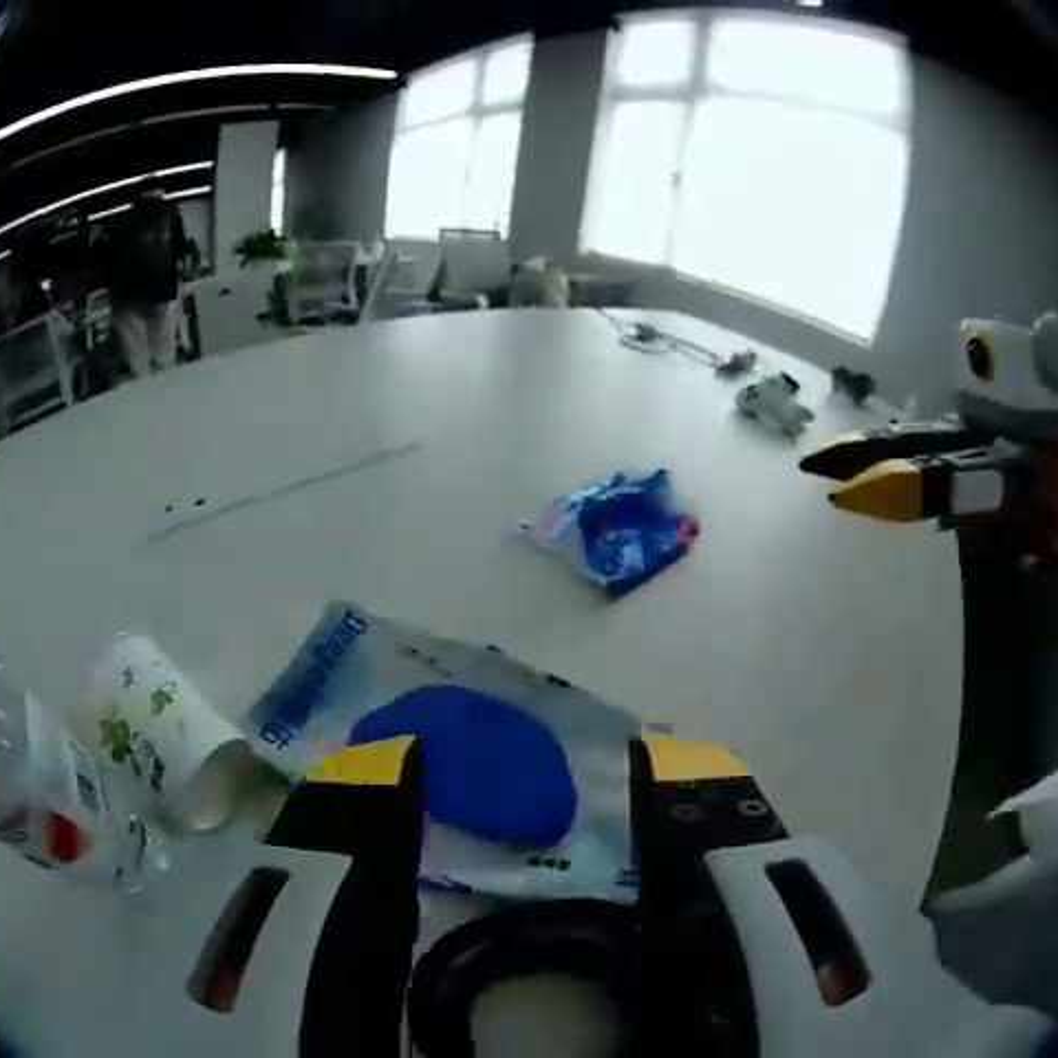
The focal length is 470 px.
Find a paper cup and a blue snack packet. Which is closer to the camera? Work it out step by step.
Paper cup: pixel (168, 732), depth ≈ 14.2 cm
Blue snack packet: pixel (618, 525), depth ≈ 36.1 cm
Compare the depths: 14.2 < 36.1
Closer to the camera: paper cup
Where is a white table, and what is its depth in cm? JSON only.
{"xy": [422, 419], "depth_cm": 52.4}
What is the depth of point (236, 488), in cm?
38.0
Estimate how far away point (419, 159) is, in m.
3.003
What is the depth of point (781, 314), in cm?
173.8
